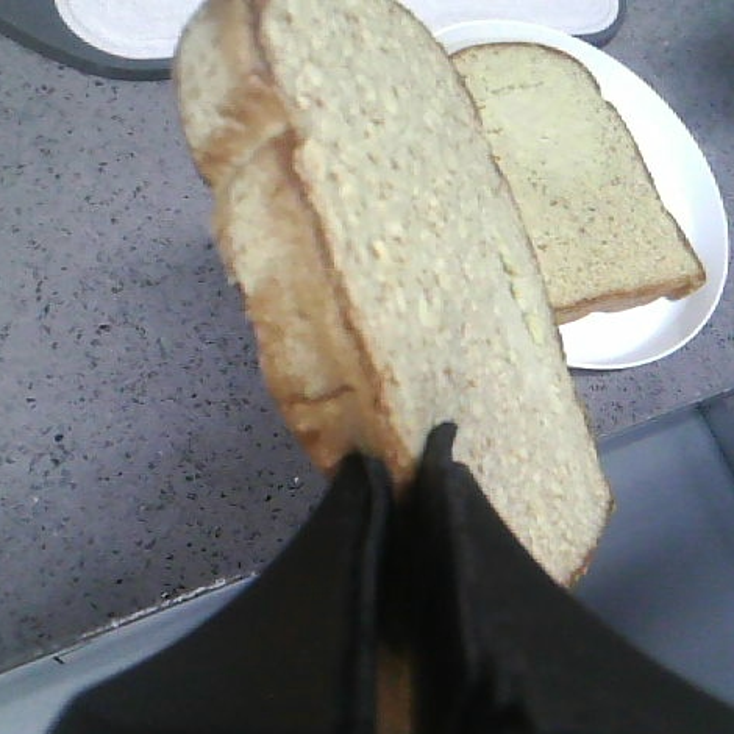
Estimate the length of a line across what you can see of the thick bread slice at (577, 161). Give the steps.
Actual size ≈ 13.6 cm
Edges: (531, 44), (634, 304)
Size in the image = √((634 − 531)² + (304 − 44)²) = 280 px
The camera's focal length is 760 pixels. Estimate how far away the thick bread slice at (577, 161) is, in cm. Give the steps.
Depth = focal length × actual size ÷ size in the image = 760 × 13.6 ÷ 280 = 36.9 cm
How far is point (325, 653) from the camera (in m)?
0.067
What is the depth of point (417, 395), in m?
0.126
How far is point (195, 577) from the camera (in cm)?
25.2
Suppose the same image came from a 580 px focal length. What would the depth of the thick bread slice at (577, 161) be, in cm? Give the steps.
Depth = focal length × actual size ÷ size in the image = 580 × 13.6 ÷ 280 = 28.2 cm
